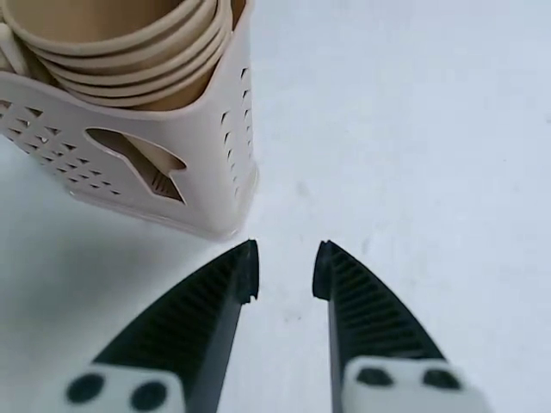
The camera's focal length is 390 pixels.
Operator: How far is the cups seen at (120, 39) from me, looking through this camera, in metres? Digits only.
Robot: 0.12
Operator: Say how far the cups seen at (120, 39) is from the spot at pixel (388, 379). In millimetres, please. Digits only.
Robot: 116
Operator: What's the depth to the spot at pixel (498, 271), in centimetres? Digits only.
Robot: 28
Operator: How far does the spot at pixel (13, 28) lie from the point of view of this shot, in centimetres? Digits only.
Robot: 12
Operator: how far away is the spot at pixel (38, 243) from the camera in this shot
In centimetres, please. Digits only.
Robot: 28
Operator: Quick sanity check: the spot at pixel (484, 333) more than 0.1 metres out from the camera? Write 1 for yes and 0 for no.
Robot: 1
